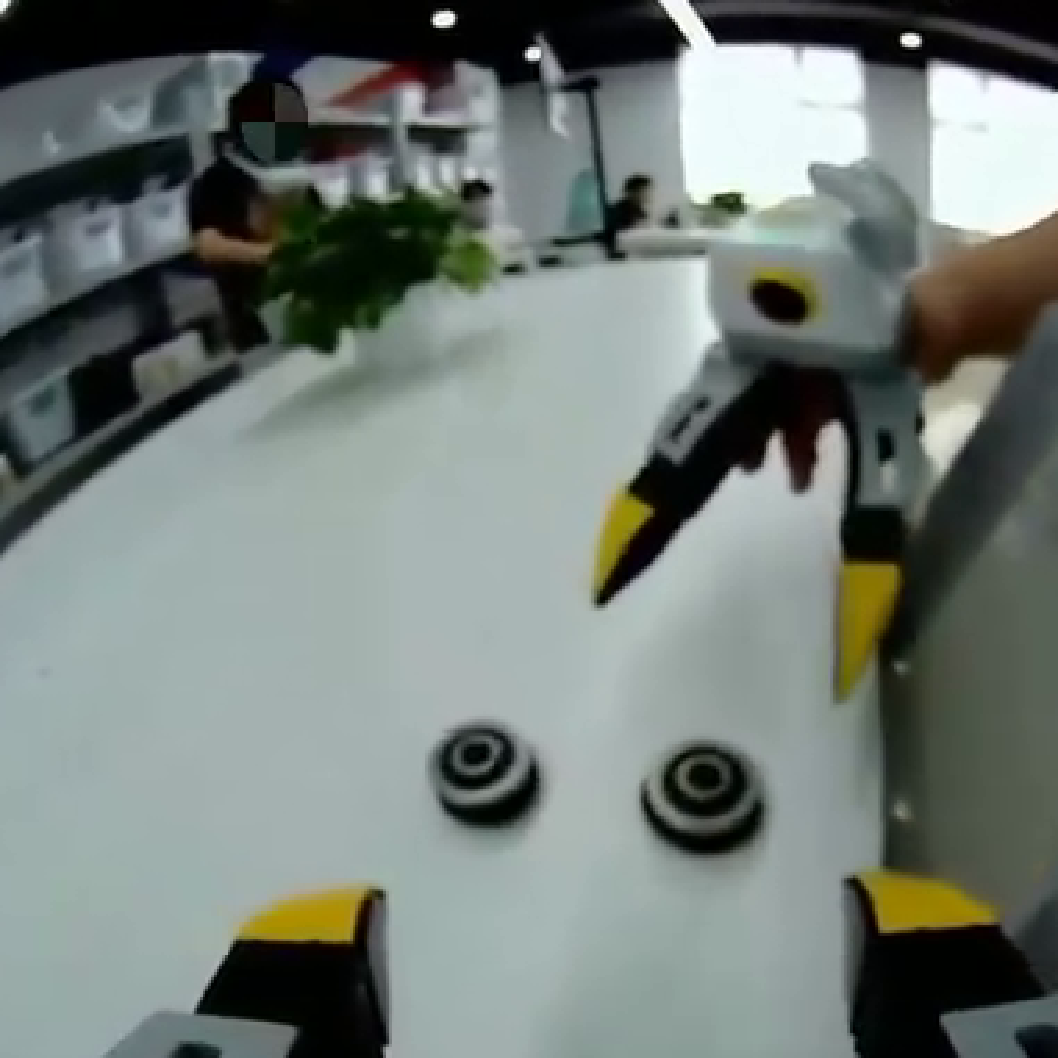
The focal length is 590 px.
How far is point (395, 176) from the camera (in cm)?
249.7
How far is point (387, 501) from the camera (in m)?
0.45
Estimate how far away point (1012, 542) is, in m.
0.23
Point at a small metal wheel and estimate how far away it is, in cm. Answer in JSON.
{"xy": [703, 792], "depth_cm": 20.1}
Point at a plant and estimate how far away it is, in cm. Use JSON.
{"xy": [345, 265], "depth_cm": 62.0}
